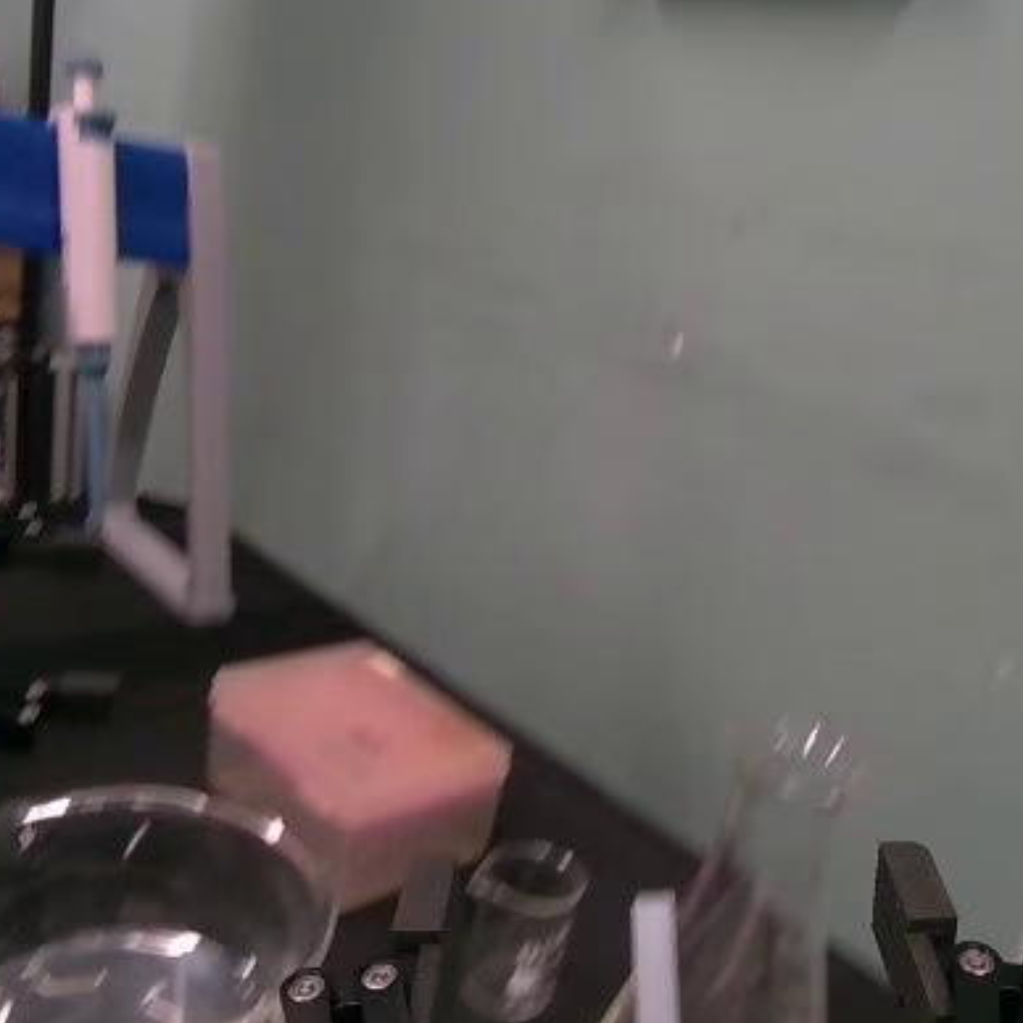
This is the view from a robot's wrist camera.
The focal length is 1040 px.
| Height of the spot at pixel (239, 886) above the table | 107 mm. |
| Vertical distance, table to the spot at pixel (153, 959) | 85 mm. |
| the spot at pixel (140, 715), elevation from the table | 0 mm. |
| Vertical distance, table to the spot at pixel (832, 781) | 152 mm. |
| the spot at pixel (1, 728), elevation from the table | 91 mm. |
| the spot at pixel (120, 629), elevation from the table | 0 mm. |
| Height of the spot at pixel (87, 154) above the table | 265 mm. |
